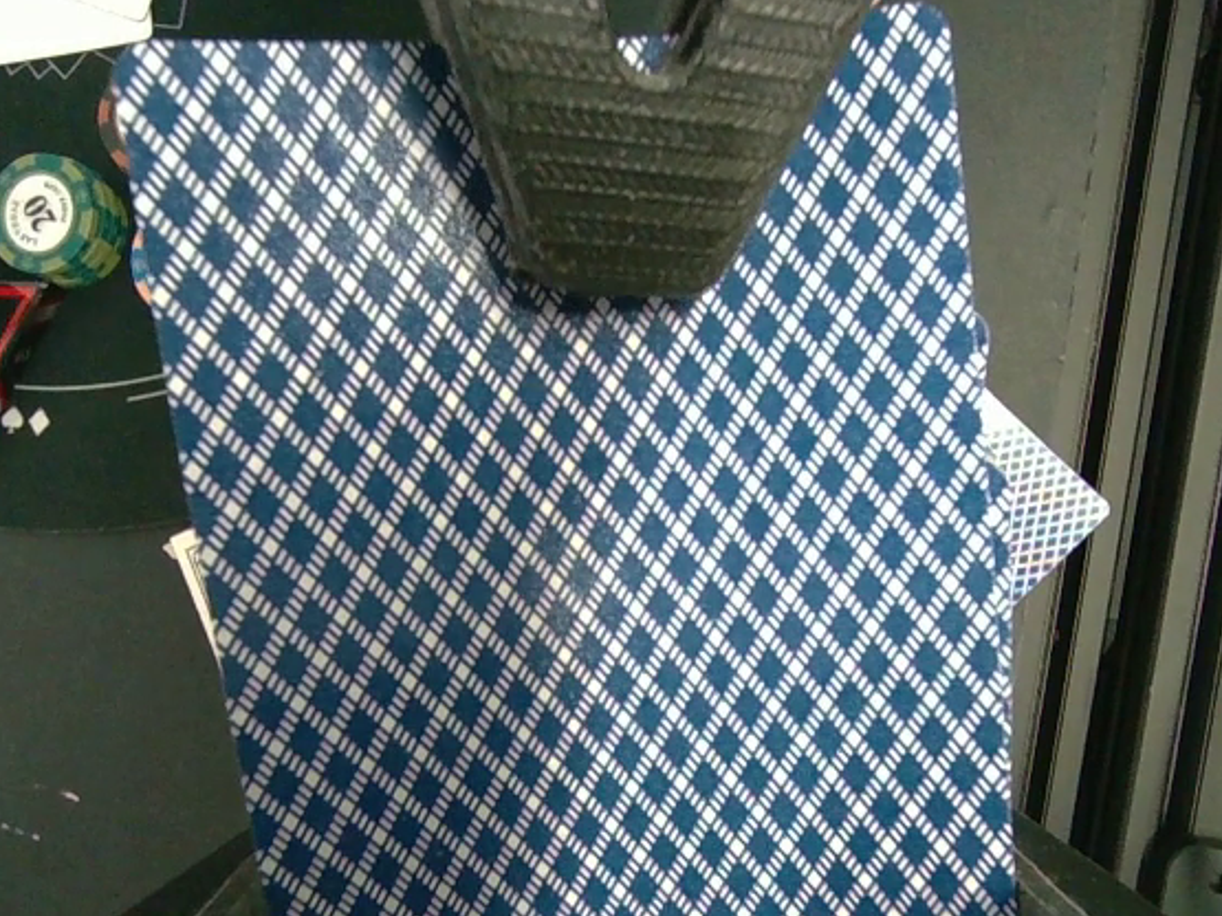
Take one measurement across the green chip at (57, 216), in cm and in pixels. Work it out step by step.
Physical size ~ 4.1 cm
Endpoints: (39, 278), (75, 160)
Size in the image = sqrt((75 - 39)**2 + (278 - 160)**2) = 123 px
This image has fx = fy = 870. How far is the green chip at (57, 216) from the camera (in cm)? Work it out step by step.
Depth = focal length * physical size / size in the image = 870 * 4.1 / 123 = 29.0 cm
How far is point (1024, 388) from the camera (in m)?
0.26
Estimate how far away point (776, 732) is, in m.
0.07
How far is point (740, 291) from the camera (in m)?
0.07
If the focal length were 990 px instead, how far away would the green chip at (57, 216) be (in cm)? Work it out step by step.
Depth = focal length * physical size / size in the image = 990 * 4.1 / 123 = 33.0 cm
